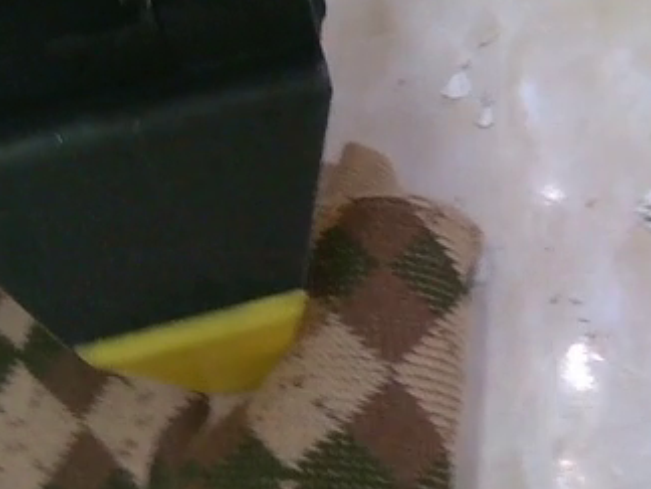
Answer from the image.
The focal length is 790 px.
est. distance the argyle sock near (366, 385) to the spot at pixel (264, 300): 2.1cm
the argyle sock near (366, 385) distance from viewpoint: 12.4cm
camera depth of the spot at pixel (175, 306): 11.9cm
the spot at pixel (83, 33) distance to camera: 10.5cm
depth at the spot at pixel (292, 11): 10.5cm
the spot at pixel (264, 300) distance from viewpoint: 12.1cm
